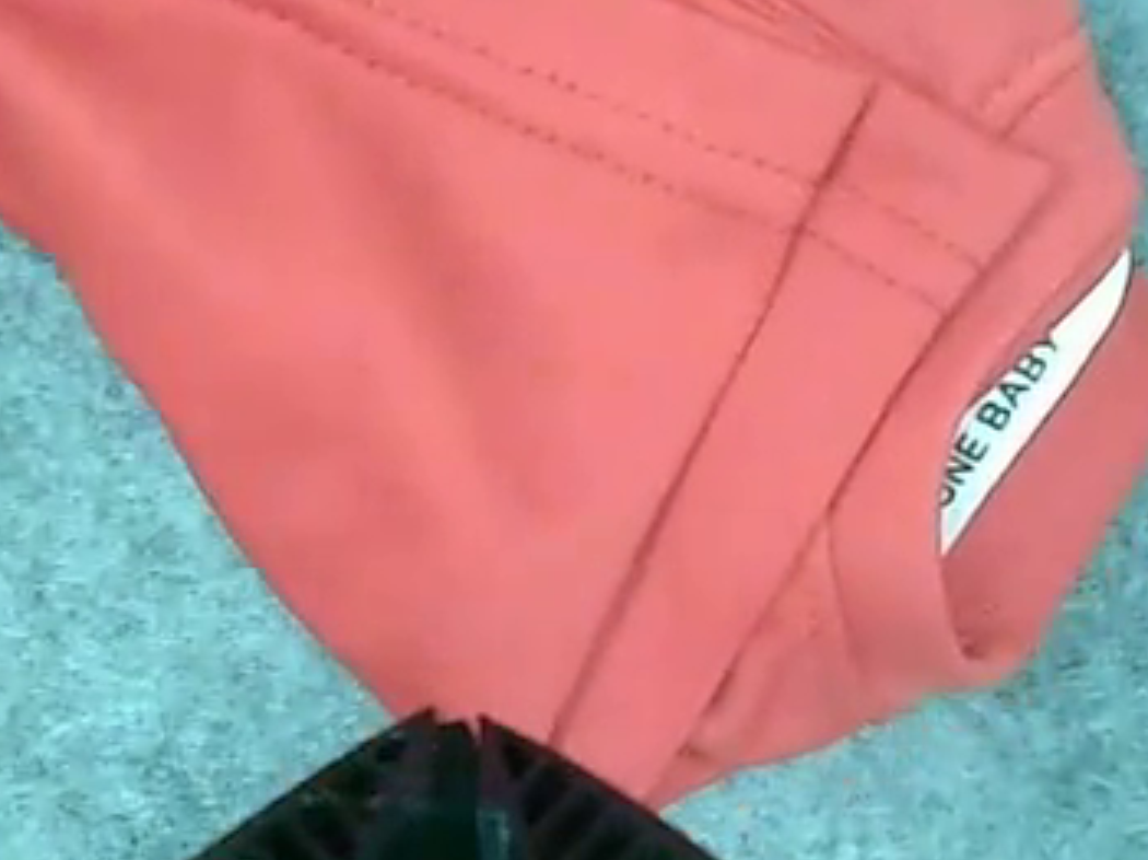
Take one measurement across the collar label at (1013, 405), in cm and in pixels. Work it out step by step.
Physical size ≈ 3.8 cm
Edges: (939, 509), (1125, 251)
Size in pixels = √((1125 - 939)² + (509 - 251)²) = 318 px
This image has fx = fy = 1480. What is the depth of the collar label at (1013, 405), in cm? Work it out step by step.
Depth = focal length · physical size / size in pixels = 1480 · 3.8 / 318 = 17.7 cm
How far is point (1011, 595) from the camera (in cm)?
19.7
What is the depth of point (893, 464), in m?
0.188
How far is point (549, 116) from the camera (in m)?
0.174
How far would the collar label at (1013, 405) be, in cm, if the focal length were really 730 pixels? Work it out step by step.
Depth = focal length · physical size / size in pixels = 730 · 3.8 / 318 = 8.7 cm
